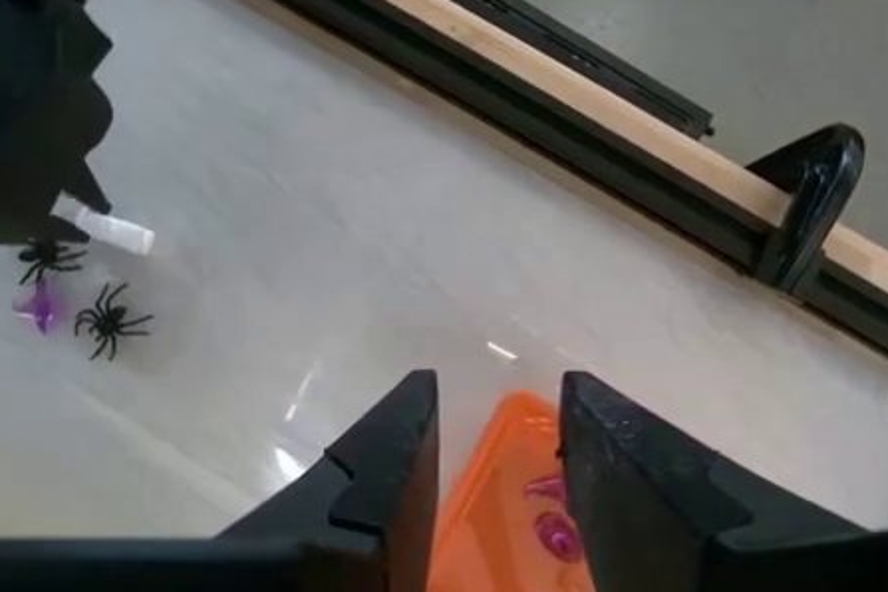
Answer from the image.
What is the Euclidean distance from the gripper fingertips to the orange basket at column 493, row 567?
The fingertips are 19.5 centimetres from the orange basket.
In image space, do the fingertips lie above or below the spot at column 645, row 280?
The fingertips appear below the spot at column 645, row 280 in the photo.
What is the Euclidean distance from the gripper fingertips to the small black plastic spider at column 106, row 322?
The fingertips are 23.9 centimetres from the small black plastic spider at column 106, row 322.
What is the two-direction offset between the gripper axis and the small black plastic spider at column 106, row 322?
Aligning the claw with the small black plastic spider at column 106, row 322 in the tool frame takes 16.4 centimetres to the left and 5.4 centimetres down.
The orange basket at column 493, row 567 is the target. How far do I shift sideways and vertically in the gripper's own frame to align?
The sideways and vertical offset from the gripper's axis to the orange basket at column 493, row 567 is 0.7 centimetres to the right and 15.1 centimetres down.
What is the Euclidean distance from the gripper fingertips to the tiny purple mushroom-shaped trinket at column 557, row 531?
The fingertips are 19.3 centimetres from the tiny purple mushroom-shaped trinket at column 557, row 531.
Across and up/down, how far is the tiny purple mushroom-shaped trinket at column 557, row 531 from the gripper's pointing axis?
The sideways and vertical offset from the gripper's axis to the tiny purple mushroom-shaped trinket at column 557, row 531 is 3.5 centimetres to the right and 13.7 centimetres down.
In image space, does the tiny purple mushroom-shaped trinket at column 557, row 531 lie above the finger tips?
No.
